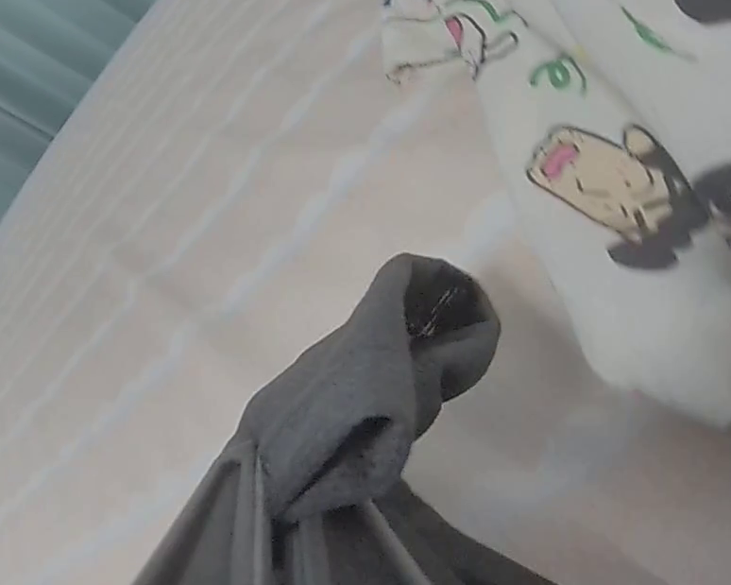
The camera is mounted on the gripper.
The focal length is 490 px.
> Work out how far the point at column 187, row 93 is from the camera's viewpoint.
It's roughly 41.7 centimeters from the lens.
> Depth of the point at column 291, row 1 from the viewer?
Approximately 34.6 centimeters.
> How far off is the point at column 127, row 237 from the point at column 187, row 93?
Close to 15.5 centimeters.
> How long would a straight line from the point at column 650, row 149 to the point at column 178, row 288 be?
That's roughly 25.8 centimeters.
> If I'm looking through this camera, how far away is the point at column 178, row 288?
Maybe 28.9 centimeters.
